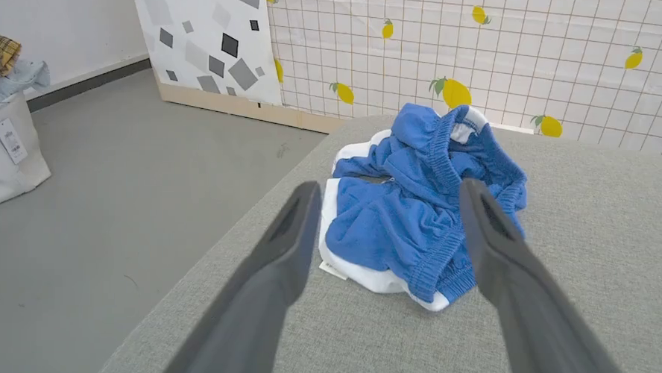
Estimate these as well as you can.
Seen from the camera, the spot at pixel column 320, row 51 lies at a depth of 40.9 in.
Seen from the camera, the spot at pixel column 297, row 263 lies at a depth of 3.5 in.
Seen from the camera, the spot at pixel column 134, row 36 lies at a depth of 65.2 in.
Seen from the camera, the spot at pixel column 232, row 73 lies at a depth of 48.2 in.
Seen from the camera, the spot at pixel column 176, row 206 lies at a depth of 38.6 in.
